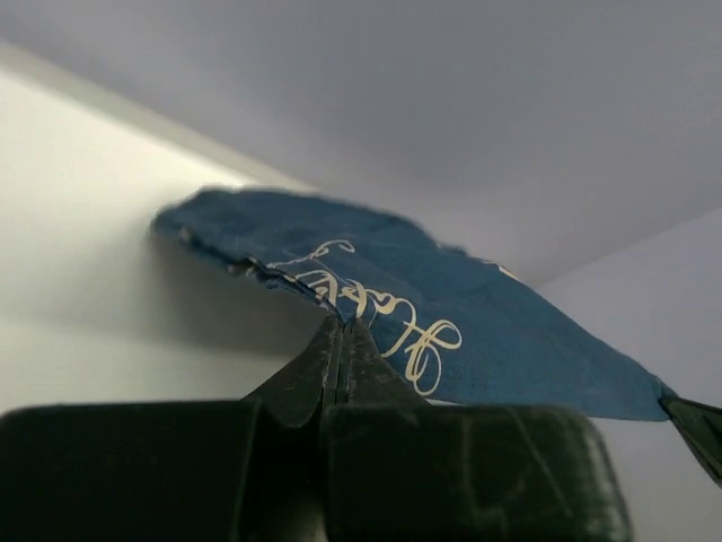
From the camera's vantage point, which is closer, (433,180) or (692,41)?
(692,41)

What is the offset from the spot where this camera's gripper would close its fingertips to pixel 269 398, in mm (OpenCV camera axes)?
(-12, 6, -68)

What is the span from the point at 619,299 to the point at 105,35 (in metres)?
0.892

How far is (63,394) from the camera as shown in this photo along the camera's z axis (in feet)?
0.975

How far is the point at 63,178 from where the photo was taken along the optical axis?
0.364 m

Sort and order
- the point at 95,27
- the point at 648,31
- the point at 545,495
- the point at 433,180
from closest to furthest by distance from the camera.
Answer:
the point at 545,495
the point at 95,27
the point at 648,31
the point at 433,180

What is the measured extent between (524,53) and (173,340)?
0.452 m

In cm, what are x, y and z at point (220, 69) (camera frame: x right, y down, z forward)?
(-14.7, -21.3, 44.9)

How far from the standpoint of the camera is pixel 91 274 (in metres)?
0.345

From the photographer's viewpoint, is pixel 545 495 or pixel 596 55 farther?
pixel 596 55

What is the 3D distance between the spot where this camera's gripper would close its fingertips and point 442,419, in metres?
0.117

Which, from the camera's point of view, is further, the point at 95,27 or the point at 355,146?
the point at 355,146

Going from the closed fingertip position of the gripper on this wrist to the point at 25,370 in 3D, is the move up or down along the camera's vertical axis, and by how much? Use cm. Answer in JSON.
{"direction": "down", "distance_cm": 4.6}

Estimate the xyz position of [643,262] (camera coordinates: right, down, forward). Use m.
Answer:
(0.528, -0.028, 0.827)

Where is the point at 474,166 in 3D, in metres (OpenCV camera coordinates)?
(0.154, -0.154, 0.615)

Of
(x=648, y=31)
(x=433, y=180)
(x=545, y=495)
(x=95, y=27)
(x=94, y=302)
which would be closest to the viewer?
(x=545, y=495)

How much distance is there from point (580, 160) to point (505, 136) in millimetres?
136

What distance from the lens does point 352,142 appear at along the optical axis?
0.554m

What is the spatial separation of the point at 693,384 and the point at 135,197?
856mm

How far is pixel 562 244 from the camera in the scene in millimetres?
820

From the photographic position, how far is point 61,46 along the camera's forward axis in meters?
0.411

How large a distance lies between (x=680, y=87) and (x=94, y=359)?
68.1 cm

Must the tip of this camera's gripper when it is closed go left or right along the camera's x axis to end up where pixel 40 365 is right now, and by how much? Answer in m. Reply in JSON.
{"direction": "left", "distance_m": 0.214}

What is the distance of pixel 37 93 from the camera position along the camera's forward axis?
0.383 meters

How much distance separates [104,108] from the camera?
42.4 cm

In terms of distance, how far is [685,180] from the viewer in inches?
27.10

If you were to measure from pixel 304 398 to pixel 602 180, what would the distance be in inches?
28.25
